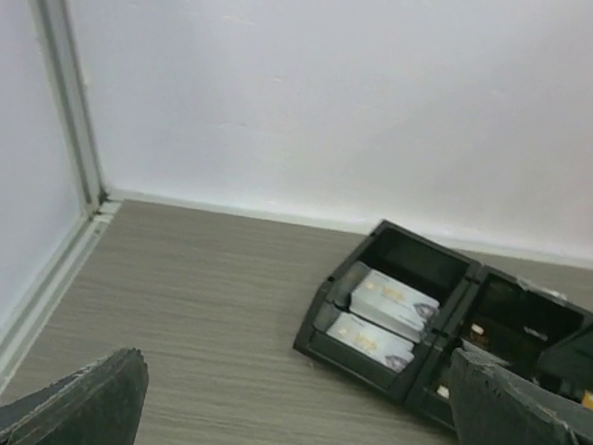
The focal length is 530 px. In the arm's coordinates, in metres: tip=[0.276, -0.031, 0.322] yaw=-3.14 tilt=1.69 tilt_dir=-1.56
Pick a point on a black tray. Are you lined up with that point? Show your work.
Black tray: at (327, 328)
Spot straight below the gripper: below the image
Offset right in the image ≈ 0.055 m
Offset up in the image ≈ 0.285 m
Image right, in the arm's axes = (cos(yaw), sin(yaw)) = (cos(-3.14), sin(-3.14)) = (-1.000, -0.002)
Image up, in the arm's axes = (-sin(yaw), cos(yaw)) = (0.002, -1.000)
Move = offset right × image right + offset up × image up = 0.055 × (-1.000, -0.002) + 0.285 × (0.002, -1.000) = (-0.054, -0.285) m
New position = tip + move = (0.276, -0.031) + (-0.054, -0.285) = (0.222, -0.316) m
Distance to move = √((-0.054)² + (-0.285)²) = 0.290 m
Lined up (within 0.02 m)? 0.290 ≥ 0.02, so no
